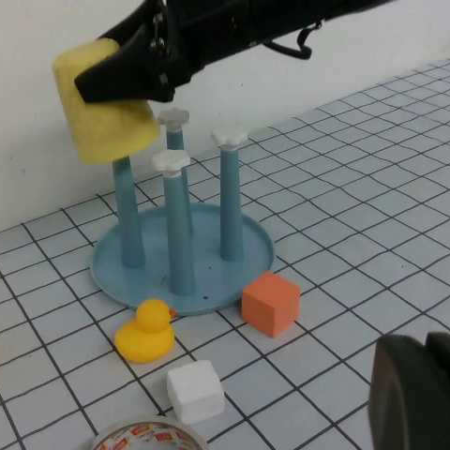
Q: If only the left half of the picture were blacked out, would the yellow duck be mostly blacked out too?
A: yes
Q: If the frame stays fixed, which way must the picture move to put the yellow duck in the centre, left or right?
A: right
